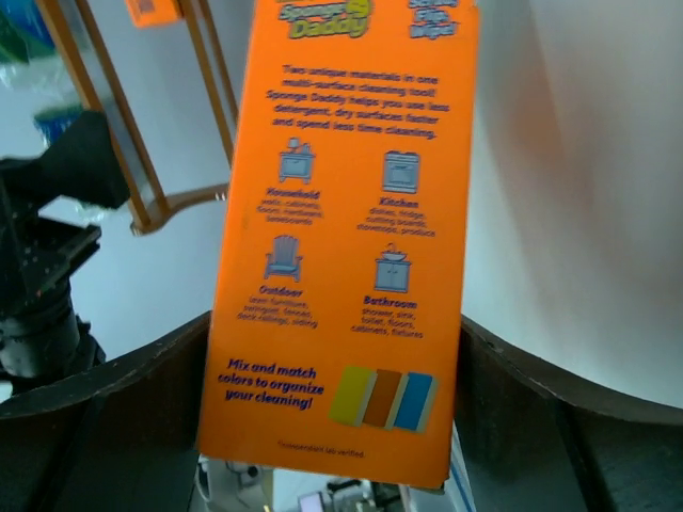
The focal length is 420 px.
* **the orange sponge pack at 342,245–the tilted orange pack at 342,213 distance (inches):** 0.3
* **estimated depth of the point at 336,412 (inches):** 4.3
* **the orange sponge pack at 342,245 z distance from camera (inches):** 4.4
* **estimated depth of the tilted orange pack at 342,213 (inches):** 4.4
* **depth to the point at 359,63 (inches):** 4.6
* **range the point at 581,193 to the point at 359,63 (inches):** 3.0
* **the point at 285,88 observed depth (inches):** 4.6
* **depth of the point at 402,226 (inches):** 4.4
